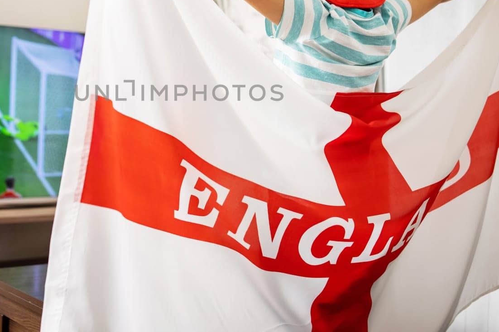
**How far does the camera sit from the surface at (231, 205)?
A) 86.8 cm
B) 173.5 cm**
B)

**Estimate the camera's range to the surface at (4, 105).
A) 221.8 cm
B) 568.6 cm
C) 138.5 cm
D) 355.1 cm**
D)

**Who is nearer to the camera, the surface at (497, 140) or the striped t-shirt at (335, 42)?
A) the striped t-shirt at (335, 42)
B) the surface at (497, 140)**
A)

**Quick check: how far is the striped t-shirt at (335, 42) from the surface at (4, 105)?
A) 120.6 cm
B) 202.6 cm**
B)

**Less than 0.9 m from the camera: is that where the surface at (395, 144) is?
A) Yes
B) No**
B)

